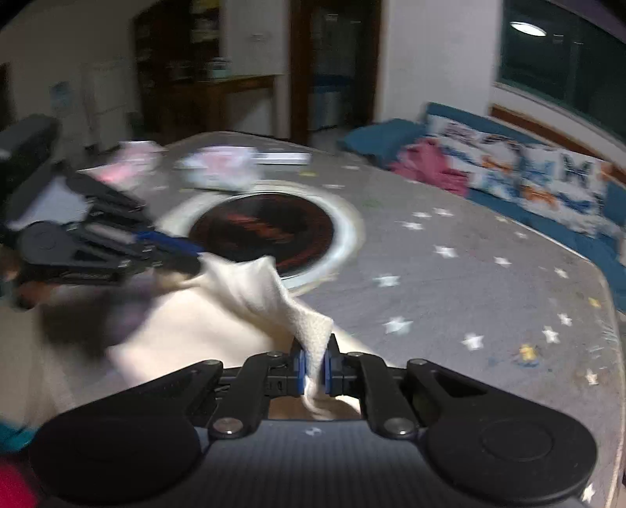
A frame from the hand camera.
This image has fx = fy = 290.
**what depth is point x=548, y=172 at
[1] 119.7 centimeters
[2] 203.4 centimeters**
1

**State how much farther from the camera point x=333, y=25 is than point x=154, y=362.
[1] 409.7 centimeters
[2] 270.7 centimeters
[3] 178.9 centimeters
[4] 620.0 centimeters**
2

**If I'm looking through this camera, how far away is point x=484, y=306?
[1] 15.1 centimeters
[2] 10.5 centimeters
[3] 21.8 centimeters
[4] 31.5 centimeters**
4

